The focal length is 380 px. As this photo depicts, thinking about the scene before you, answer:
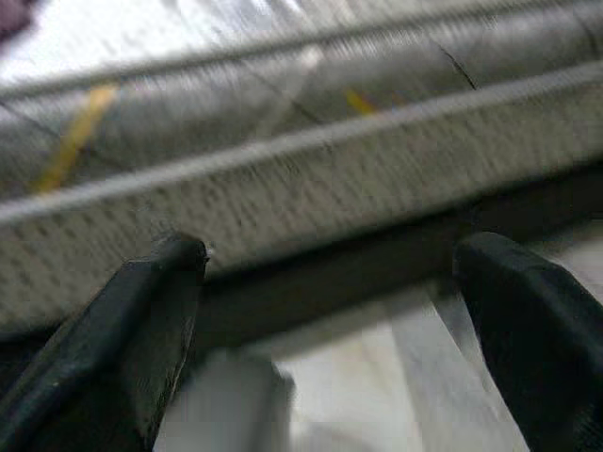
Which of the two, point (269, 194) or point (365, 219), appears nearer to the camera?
point (269, 194)

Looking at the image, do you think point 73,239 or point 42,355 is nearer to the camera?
point 42,355

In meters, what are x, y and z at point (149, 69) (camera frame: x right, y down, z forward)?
(-0.102, -0.103, 0.257)

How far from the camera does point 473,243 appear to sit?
94mm

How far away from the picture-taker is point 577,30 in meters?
0.336

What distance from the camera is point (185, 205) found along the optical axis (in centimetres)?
29.6

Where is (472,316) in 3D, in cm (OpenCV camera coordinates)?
(4.2, 2.3, 9.5)

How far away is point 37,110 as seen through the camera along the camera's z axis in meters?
0.237

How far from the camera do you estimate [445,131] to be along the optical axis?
344mm

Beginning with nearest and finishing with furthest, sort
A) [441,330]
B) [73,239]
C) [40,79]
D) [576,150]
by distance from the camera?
[40,79], [73,239], [576,150], [441,330]

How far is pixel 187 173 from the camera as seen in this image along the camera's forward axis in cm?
27.9

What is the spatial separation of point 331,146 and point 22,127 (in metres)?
0.207

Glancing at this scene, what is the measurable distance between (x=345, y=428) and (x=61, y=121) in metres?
0.478

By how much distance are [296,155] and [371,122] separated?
67 mm

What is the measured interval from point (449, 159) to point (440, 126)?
5.4 cm

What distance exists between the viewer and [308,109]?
28.8 centimetres

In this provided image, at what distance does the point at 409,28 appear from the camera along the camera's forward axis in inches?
11.86

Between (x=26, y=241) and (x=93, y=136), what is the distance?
3.60 inches

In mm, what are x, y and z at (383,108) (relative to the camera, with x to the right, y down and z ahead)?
(65, -91, 308)

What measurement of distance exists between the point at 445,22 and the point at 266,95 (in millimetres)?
159

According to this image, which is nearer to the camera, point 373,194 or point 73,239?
point 73,239

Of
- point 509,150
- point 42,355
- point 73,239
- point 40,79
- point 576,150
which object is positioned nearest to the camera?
point 42,355

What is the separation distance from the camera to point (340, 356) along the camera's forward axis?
1.878 feet
